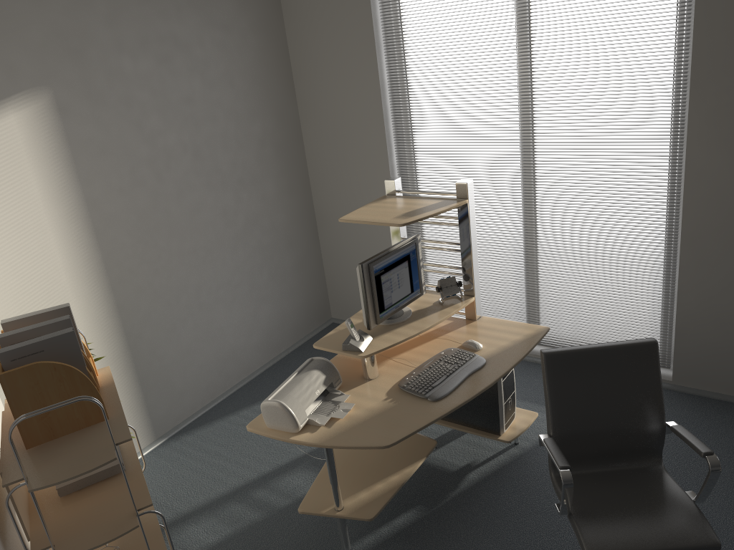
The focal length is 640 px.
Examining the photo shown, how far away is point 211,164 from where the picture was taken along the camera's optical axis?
437 cm

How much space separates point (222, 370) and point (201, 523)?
136cm

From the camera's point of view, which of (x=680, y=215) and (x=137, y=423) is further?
(x=137, y=423)

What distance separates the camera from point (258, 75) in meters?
4.63

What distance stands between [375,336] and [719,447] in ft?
6.66

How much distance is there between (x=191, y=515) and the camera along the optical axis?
3573mm

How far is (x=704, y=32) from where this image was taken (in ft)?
10.8

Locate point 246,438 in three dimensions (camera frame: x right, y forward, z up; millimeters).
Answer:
(-797, 4192, -1080)

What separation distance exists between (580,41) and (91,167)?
2980 millimetres

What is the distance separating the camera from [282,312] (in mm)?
5140

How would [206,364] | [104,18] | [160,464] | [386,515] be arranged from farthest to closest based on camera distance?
[206,364], [160,464], [104,18], [386,515]

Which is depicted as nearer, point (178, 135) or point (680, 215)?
point (680, 215)

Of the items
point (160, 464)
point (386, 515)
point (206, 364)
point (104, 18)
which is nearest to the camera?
point (386, 515)

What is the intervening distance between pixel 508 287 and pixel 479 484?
5.21 ft

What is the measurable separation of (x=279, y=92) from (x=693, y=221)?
3.00 meters

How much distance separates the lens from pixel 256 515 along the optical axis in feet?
11.5

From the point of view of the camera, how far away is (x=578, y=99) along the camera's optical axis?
3.84 metres

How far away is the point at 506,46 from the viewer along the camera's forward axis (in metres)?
3.97

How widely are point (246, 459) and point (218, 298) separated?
3.88 feet

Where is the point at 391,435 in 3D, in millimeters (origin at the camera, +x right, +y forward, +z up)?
(106, 2815, -713)

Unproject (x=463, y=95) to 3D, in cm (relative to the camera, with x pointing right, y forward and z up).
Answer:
(64, 425, 120)

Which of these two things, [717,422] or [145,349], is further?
[145,349]

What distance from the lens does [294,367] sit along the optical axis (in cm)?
499
